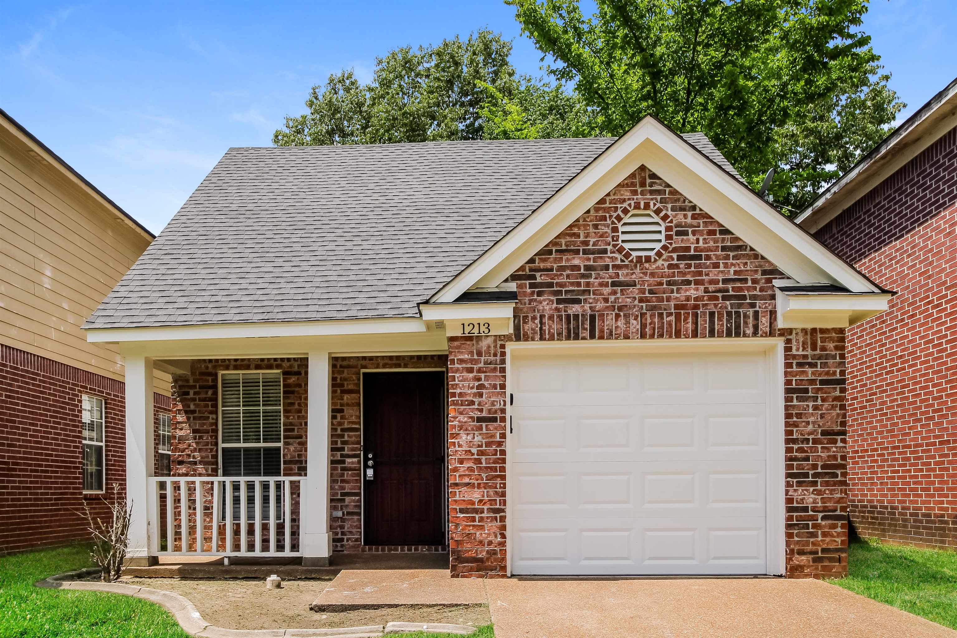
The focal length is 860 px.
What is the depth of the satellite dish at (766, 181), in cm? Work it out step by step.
Edge pixels: (773, 168), (760, 196)
Real size ≈ 40.6 cm
Size in pixels = √((773 − 760)² + (196 − 168)²) = 31 px
Distance = focal length × real size / size in pixels = 860 × 40.6 / 31 = 1126.3 cm
